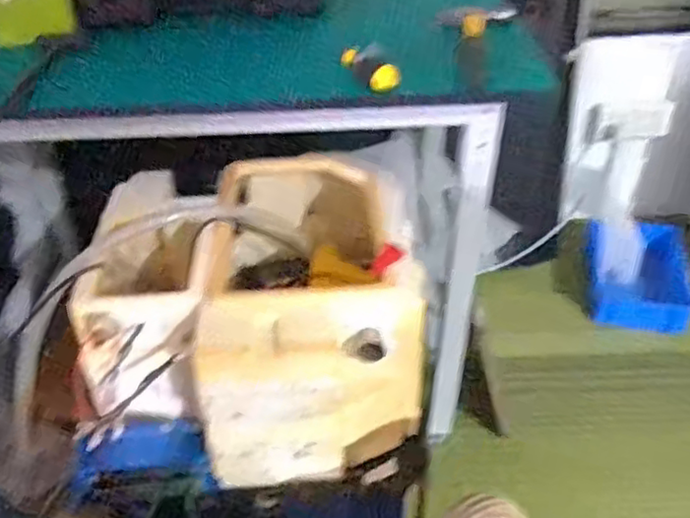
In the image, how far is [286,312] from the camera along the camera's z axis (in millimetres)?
684

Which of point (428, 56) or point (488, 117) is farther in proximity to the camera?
point (428, 56)

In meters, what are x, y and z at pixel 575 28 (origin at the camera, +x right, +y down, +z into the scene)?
(0.497, -0.500, 1.436)

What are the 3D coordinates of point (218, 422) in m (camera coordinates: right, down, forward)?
(-0.130, 0.167, 0.666)

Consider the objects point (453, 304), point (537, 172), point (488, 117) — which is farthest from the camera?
point (537, 172)

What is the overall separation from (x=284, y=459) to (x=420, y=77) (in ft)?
2.27

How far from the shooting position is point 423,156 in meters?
1.32

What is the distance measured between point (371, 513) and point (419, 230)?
2.172ft

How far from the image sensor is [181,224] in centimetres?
89.5

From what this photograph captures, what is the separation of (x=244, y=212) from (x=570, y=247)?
1063mm

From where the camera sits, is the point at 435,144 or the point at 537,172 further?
the point at 537,172

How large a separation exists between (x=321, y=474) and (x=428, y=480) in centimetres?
50.3

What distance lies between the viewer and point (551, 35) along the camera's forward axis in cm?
138.4

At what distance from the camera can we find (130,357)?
72.6 centimetres

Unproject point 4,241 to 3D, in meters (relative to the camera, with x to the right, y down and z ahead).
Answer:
(-0.687, -0.034, 1.279)

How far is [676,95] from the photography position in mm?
1553

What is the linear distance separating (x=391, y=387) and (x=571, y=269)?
3.517 ft

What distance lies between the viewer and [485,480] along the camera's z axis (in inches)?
47.18

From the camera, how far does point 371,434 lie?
773 mm

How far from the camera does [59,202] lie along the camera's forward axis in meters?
1.42

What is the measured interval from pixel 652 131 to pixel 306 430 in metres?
1.29

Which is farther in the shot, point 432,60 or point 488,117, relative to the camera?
point 432,60

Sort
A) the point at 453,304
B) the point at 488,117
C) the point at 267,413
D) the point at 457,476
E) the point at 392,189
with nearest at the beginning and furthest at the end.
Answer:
the point at 267,413 < the point at 488,117 < the point at 453,304 < the point at 457,476 < the point at 392,189
